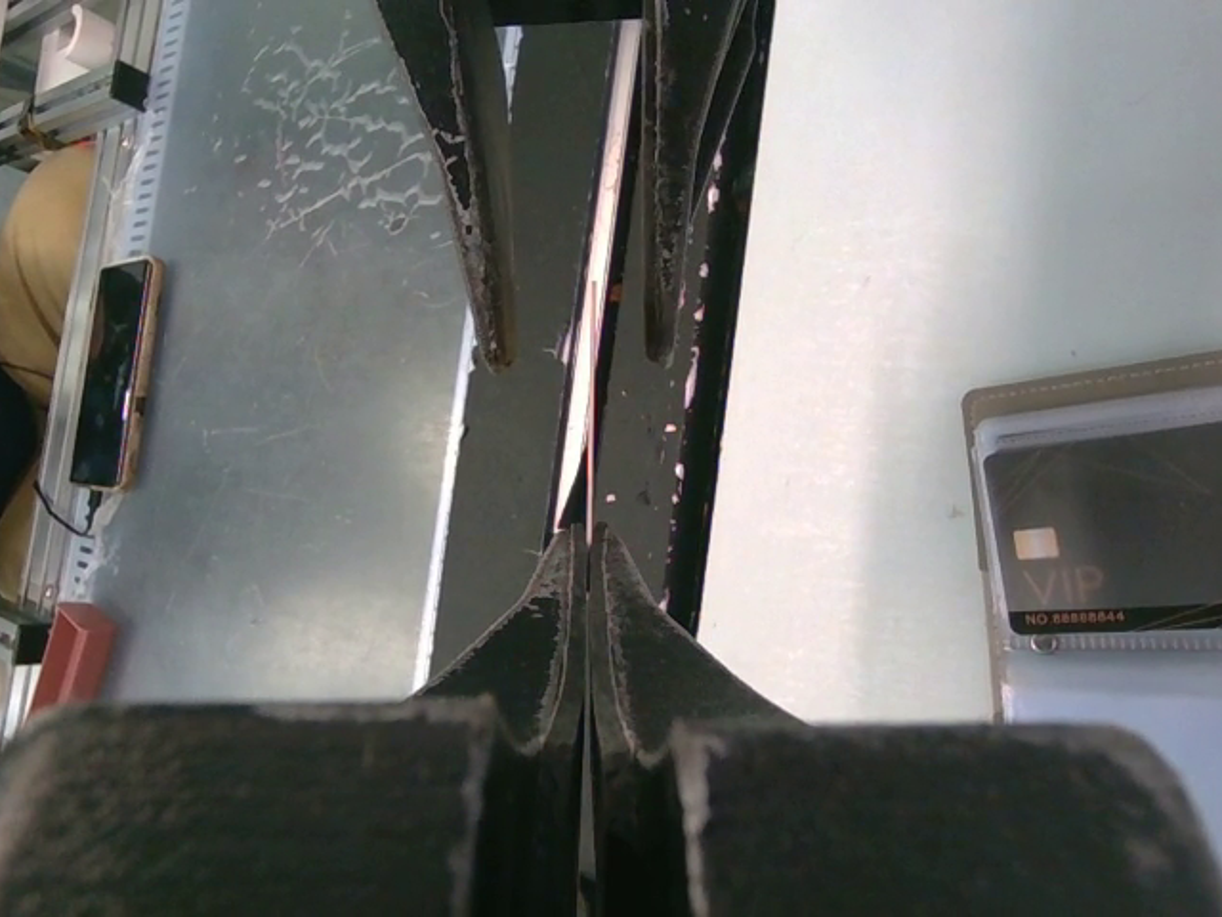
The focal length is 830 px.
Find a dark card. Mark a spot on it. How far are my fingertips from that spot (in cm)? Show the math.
Where the fingertips would meet: at (588, 552), depth ≈ 14.9 cm
Dark card: at (1205, 526), depth ≈ 21.4 cm
Ahead = object depth - fingertip depth = 21.4 - 14.9 = 6.5 cm
Right of the fingertips ≈ 16.2 cm
Down from the fingertips ≈ 0.1 cm
Total distance = sqrt(ahead^2 + right^2 + down^2) = sqrt(6.5^2 + 16.2^2 + 0.1^2) = 17.5 cm
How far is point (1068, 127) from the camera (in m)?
0.262
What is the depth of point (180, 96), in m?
0.594
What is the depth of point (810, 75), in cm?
31.7
